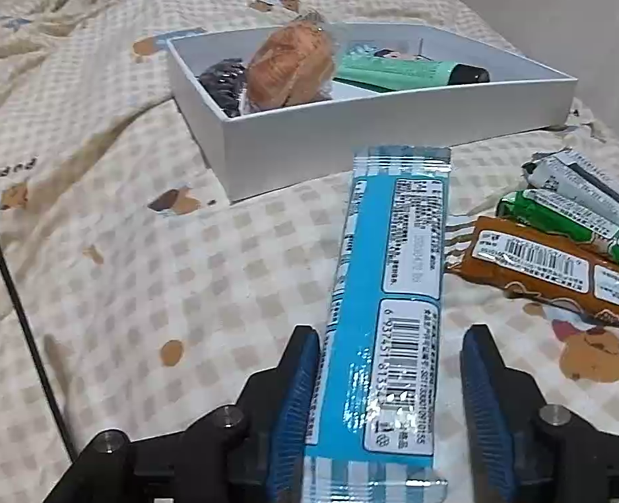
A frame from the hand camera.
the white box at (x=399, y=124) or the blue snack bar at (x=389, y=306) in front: blue snack bar
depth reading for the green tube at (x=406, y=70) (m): 0.27
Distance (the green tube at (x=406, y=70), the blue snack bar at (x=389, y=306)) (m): 0.21
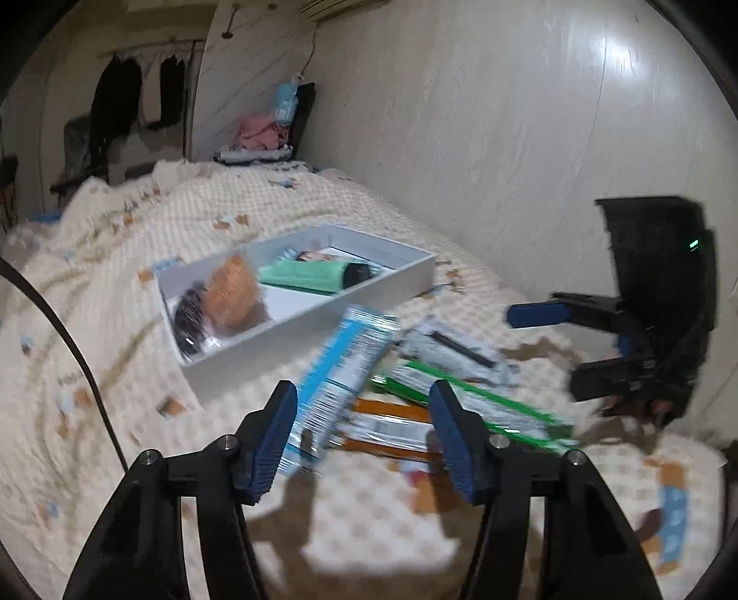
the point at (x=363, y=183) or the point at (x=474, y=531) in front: point at (x=474, y=531)
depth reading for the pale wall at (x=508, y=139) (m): 0.61
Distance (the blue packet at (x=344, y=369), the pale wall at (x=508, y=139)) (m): 0.81
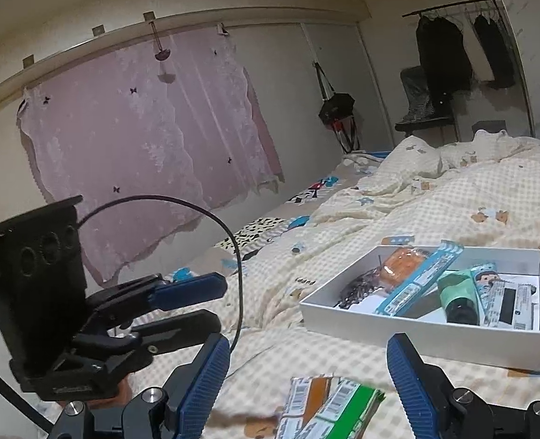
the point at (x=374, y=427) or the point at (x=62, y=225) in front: point at (x=374, y=427)
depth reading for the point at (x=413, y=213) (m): 0.53
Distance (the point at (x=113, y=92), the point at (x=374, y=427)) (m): 1.71
